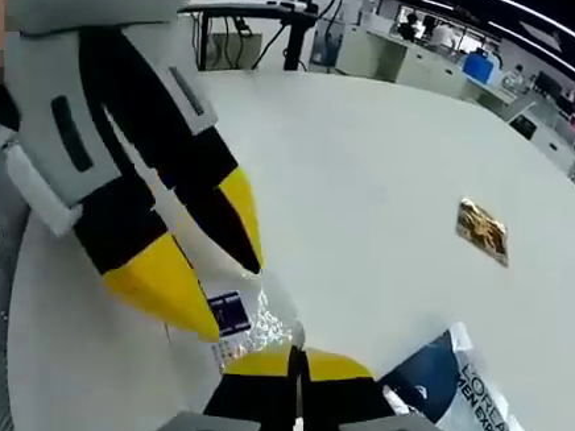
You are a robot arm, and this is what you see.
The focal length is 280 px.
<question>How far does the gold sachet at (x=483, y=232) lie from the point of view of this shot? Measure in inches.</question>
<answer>8.5 inches</answer>
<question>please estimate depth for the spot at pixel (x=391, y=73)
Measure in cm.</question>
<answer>311.5 centimeters</answer>
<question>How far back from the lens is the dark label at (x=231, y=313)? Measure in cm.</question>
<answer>13.1 centimeters</answer>
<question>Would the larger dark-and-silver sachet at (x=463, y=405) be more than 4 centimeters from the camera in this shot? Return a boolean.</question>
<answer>True</answer>
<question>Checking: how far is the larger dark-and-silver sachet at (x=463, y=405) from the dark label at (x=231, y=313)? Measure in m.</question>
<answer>0.135 meters</answer>
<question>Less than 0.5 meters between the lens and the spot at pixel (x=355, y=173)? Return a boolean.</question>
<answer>True</answer>
